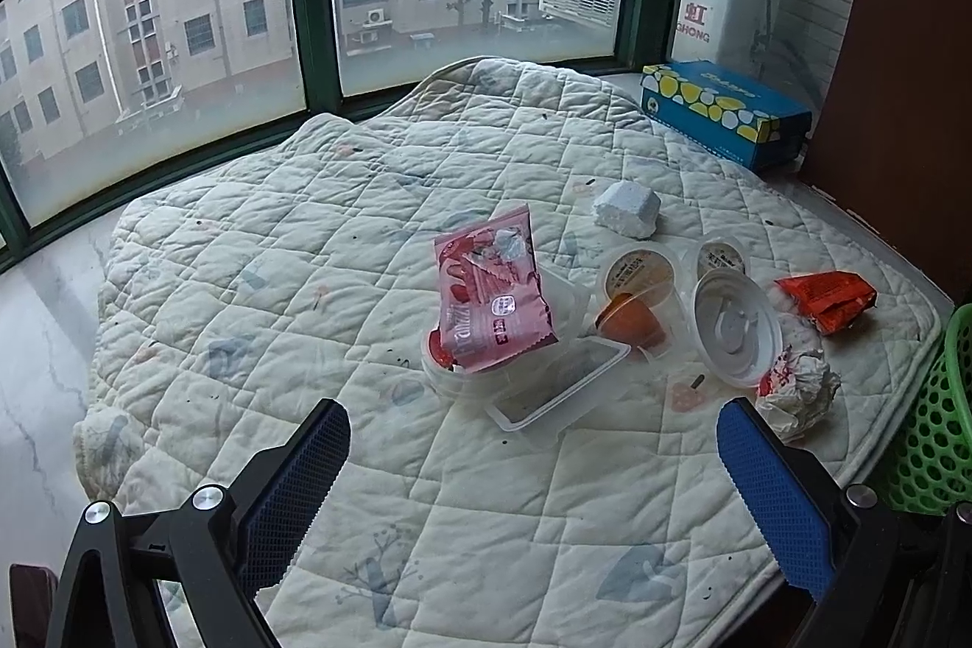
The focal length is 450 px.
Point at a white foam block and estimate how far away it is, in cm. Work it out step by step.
Location: (626, 208)
Opposite edges: (598, 196), (656, 219)
Size in the image = √((656 − 598)² + (219 − 196)²) = 62 px
Actual size ≈ 6.0 cm
Distance = focal length × actual size / size in the image = 450 × 6.0 / 62 = 43.5 cm
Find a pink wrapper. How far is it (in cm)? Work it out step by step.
Location: (495, 314)
Opposite edges: (440, 300), (539, 280)
Size in the image = √((539 − 440)² + (300 − 280)²) = 101 px
Actual size ≈ 6.6 cm
Distance = focal length × actual size / size in the image = 450 × 6.6 / 101 = 29.4 cm
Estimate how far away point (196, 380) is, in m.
0.280
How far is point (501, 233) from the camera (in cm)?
32.6
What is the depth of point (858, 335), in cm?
33.7
